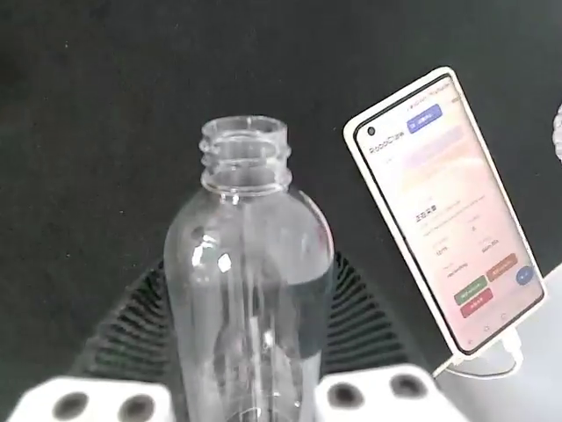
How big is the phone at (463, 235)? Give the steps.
Actual span ≈ 15.5 cm
Endpoints: (393, 94), (509, 326)
Span in pixels = √((509 − 393)² + (326 − 94)²) = 259 px
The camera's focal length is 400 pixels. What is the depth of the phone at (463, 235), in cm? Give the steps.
Depth = focal length × actual span ÷ span in pixels = 400 × 15.5 ÷ 259 = 23.9 cm
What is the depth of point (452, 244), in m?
0.226
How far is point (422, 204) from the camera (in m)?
0.220
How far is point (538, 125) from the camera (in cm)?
23.8
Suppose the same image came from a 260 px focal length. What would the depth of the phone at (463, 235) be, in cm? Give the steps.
Depth = focal length × actual span ÷ span in pixels = 260 × 15.5 ÷ 259 = 15.6 cm
